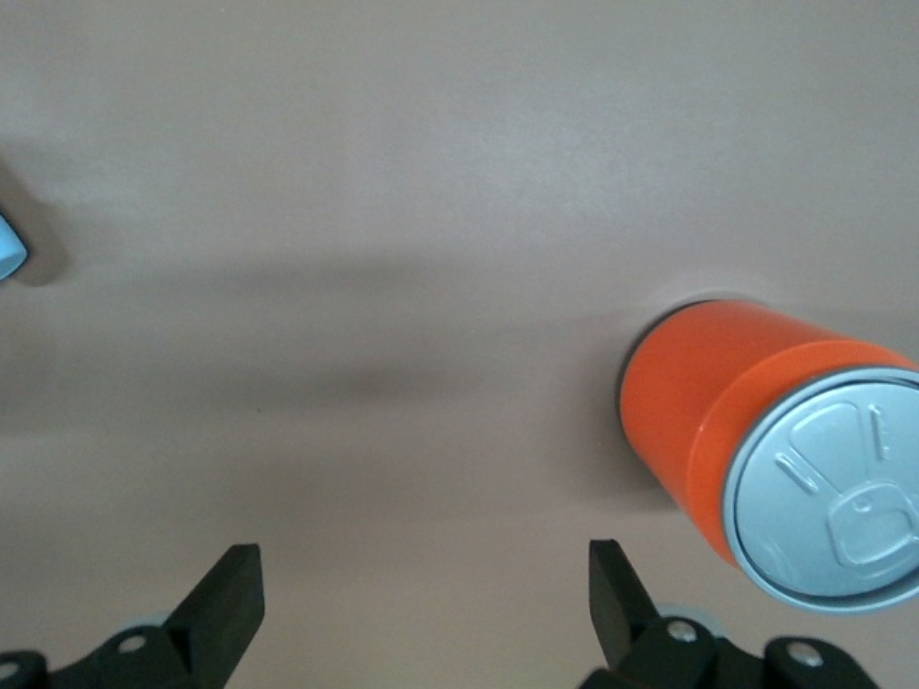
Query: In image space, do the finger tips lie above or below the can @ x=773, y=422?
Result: Below.
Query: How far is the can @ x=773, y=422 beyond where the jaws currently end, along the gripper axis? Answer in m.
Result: 0.162 metres.
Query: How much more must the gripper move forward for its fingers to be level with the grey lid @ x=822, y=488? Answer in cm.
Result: 16.5 centimetres.
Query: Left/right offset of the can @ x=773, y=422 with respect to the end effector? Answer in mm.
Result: Right: 196 millimetres.
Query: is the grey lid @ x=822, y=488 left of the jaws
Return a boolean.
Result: False
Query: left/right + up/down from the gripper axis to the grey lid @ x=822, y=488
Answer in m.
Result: Right: 0.231 metres, then down: 0.046 metres.
